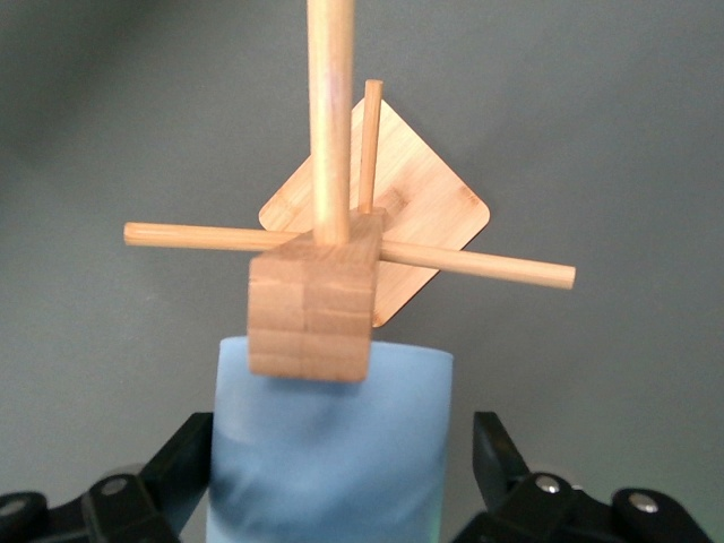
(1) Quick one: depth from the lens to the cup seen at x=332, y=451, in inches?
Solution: The cup seen at x=332, y=451 sits about 4.6 inches away.
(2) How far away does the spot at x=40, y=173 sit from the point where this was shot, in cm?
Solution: Depth: 42.9 centimeters.
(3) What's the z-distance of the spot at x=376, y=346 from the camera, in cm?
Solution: Somewhere near 12.2 centimeters.
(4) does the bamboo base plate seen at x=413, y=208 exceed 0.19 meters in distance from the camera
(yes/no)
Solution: Yes
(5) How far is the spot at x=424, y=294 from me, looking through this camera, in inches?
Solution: Estimated at 16.9 inches.
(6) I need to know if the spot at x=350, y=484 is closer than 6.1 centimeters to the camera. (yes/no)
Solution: No
